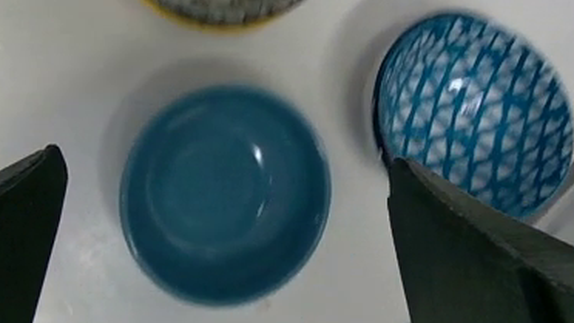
- Fingertips to the blue-patterned bowl @ (472, 104), what's the distance? Answer in inches.
- Something like 10.8 in.
- how far from the plain blue bowl @ (226, 181) are the gripper tips right now
Answer in inches.
- approx 8.1 in
